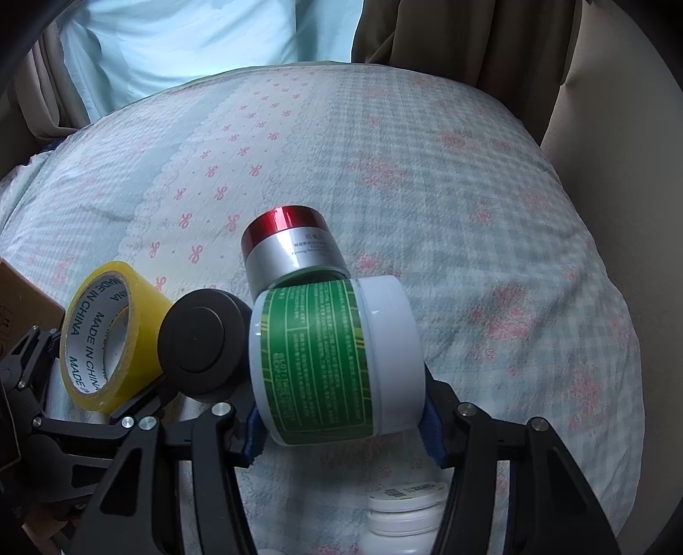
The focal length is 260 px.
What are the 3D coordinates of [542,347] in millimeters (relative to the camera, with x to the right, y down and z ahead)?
(132, 36, 132)

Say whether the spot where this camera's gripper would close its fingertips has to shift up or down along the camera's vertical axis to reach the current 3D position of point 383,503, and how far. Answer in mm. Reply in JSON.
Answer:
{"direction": "down", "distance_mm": 54}

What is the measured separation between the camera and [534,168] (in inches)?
9.32

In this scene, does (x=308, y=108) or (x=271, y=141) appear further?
(x=308, y=108)

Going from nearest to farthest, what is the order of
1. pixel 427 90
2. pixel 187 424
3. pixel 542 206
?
1. pixel 187 424
2. pixel 542 206
3. pixel 427 90

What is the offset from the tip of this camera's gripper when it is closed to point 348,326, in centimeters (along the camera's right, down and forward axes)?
(0.1, -2.6, -4.8)

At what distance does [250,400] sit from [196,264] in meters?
0.127

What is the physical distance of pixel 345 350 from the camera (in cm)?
7.8

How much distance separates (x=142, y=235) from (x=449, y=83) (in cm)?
53.0

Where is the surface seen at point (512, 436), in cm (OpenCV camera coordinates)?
(5.6, 4.7, 6.3)

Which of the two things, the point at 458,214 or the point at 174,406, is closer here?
the point at 174,406

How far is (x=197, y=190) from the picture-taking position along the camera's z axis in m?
0.202

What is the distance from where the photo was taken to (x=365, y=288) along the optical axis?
9.3 centimetres

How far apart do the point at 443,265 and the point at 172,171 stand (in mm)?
279

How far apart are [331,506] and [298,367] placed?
9.3 centimetres

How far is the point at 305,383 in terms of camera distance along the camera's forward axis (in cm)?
7.5

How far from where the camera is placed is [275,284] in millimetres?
113

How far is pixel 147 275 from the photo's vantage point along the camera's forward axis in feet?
0.542

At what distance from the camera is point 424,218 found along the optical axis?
0.182 m

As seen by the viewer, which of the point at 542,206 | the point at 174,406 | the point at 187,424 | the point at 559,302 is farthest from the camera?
the point at 542,206

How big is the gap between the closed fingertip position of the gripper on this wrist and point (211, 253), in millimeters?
123

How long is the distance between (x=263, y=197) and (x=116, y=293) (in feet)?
0.446

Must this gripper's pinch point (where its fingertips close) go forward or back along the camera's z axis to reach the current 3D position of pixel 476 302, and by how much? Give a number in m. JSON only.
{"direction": "forward", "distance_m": 0.019}

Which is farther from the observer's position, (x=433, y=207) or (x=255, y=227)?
(x=433, y=207)

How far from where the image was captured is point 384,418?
0.079 meters

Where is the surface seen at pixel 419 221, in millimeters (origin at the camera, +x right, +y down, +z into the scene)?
(56, -51, 180)

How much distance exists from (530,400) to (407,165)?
0.692 ft
